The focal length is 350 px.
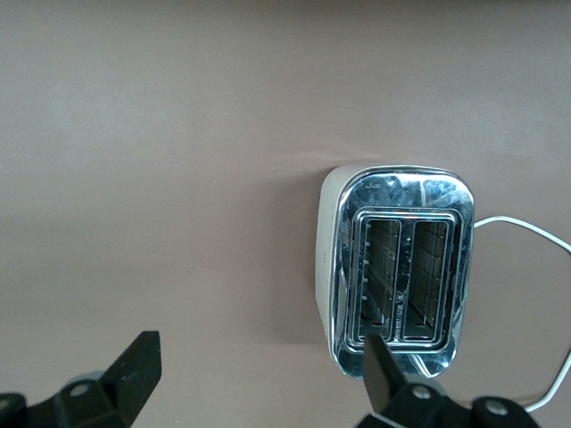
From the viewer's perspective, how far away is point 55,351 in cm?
56.7

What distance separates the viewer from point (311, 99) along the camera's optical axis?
1.685 ft

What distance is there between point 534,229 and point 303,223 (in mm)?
376

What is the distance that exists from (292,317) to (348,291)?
0.216m

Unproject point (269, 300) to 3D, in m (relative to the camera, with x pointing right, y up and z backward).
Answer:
(-0.029, -0.140, -0.564)

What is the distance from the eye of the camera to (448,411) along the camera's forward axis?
100 mm

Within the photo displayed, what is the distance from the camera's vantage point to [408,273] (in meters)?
0.373

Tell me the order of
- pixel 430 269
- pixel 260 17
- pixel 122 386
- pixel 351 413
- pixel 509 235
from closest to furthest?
pixel 122 386, pixel 430 269, pixel 260 17, pixel 509 235, pixel 351 413

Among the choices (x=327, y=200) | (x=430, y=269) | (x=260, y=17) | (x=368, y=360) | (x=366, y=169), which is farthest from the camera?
(x=260, y=17)

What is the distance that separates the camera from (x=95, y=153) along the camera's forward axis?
51.8 centimetres

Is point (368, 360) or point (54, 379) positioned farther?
point (54, 379)

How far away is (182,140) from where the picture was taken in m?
0.518

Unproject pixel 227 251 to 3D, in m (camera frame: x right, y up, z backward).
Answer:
(-0.095, -0.058, -0.548)

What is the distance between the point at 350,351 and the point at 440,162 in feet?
1.060

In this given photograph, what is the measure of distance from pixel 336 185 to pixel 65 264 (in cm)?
44.8

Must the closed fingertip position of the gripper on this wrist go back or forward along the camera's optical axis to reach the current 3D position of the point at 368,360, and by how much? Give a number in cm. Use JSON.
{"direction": "back", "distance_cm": 2.3}

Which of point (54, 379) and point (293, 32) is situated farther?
point (54, 379)

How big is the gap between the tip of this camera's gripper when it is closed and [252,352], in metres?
0.451

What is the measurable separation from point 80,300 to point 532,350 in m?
0.765

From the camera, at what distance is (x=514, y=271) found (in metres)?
0.566

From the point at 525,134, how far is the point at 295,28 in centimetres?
38.6

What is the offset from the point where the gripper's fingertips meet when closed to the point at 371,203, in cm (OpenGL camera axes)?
(9.8, 7.2, -19.7)

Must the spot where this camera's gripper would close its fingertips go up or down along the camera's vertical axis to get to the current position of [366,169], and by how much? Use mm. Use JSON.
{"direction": "up", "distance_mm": 108}

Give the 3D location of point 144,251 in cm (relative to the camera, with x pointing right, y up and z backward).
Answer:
(-22.6, -5.6, -54.4)

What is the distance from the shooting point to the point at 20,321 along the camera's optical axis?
557mm

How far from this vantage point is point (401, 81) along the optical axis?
0.513 meters

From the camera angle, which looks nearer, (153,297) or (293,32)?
(293,32)
